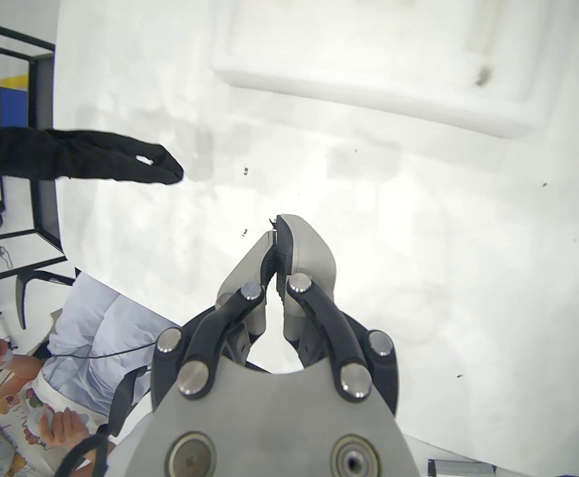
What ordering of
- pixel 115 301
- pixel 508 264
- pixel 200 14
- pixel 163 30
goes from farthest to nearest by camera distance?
pixel 115 301, pixel 163 30, pixel 200 14, pixel 508 264

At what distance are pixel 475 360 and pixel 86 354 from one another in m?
0.896

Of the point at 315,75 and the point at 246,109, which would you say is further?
the point at 246,109

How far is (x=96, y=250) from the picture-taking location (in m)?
0.440

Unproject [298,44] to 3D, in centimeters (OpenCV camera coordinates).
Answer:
(1.8, -17.8, 19.5)

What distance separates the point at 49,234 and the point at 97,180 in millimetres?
865

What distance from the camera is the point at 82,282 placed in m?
0.598

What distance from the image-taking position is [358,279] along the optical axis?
255mm

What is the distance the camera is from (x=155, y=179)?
235mm

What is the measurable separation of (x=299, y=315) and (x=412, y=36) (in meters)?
0.236

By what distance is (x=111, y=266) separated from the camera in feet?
1.414

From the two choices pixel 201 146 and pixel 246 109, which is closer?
pixel 246 109

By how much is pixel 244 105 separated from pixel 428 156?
21.7 centimetres

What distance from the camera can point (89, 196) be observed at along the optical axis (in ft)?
1.357

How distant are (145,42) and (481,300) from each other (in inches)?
21.54

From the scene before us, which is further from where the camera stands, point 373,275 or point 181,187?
point 181,187

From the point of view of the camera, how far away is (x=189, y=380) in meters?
0.056

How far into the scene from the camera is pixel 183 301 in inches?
14.65

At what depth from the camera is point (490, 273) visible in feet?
0.665

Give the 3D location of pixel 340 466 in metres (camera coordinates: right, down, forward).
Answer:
(0.013, 0.050, 0.042)

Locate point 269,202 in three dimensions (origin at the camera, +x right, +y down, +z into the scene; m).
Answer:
(-0.013, -0.037, 0.278)

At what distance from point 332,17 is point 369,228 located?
8.12 inches

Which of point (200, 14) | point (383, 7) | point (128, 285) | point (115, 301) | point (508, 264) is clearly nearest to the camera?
point (383, 7)
